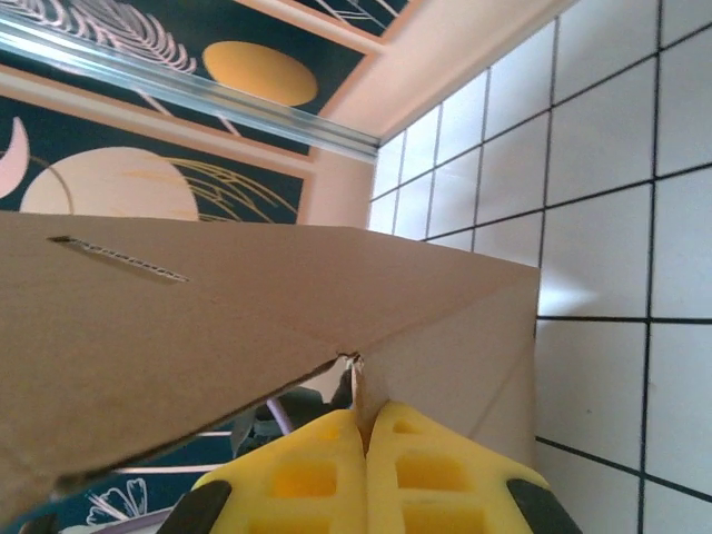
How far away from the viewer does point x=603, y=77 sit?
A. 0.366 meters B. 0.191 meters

A. 0.366 meters

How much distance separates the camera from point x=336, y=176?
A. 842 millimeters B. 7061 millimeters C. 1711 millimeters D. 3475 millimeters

A. 842 millimeters

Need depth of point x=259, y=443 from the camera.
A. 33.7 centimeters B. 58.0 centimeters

A. 33.7 centimeters

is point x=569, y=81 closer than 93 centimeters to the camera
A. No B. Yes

B. Yes

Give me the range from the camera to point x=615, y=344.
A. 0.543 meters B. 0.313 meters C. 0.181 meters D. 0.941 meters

B. 0.313 meters

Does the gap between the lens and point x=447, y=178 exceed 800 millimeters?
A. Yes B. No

B. No

